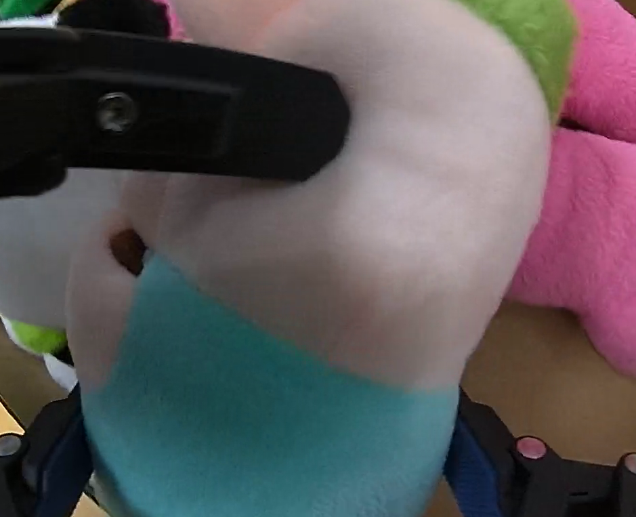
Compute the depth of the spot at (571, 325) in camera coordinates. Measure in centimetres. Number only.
15.9
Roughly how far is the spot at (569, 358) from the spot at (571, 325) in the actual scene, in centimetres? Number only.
1.4
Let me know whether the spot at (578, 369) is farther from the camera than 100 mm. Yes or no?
yes
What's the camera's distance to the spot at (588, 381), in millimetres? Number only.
149
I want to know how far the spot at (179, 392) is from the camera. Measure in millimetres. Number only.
75
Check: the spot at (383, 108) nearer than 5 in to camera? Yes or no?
yes
